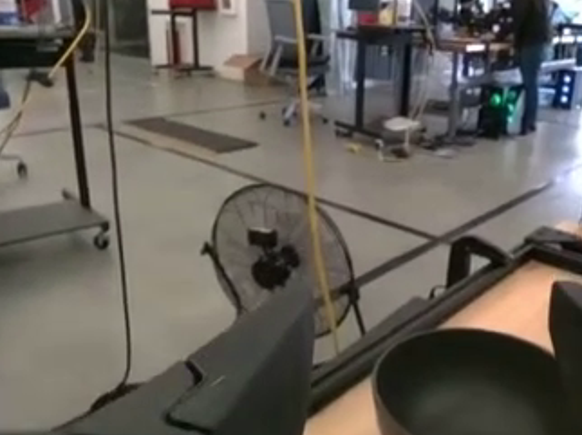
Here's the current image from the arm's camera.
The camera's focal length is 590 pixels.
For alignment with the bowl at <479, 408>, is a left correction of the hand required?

nope

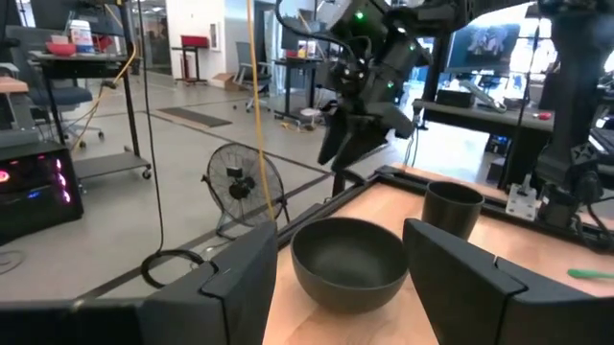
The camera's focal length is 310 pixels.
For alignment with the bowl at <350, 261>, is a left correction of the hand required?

nope

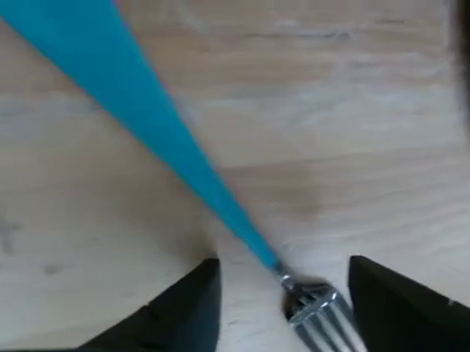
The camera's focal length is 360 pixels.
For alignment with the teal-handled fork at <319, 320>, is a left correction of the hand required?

nope

